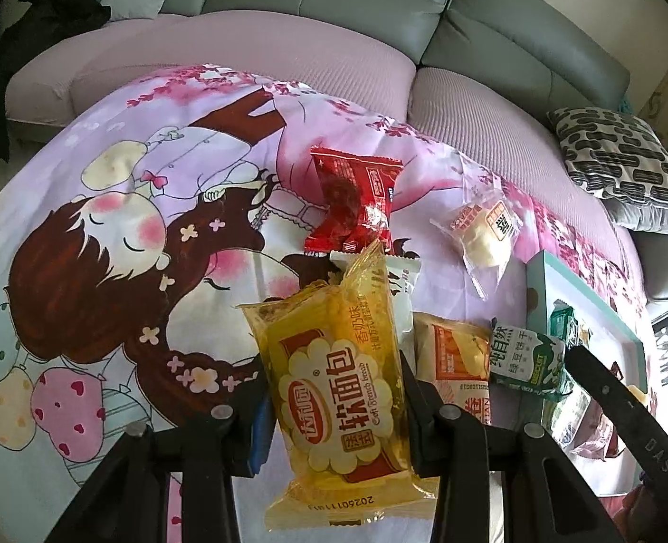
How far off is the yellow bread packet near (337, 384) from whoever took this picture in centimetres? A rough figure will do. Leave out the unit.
9
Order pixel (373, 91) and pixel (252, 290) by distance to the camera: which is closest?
pixel (252, 290)
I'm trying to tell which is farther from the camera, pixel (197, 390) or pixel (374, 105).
pixel (374, 105)
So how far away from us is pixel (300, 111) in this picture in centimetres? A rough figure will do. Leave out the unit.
29
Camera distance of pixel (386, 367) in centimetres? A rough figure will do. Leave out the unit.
9
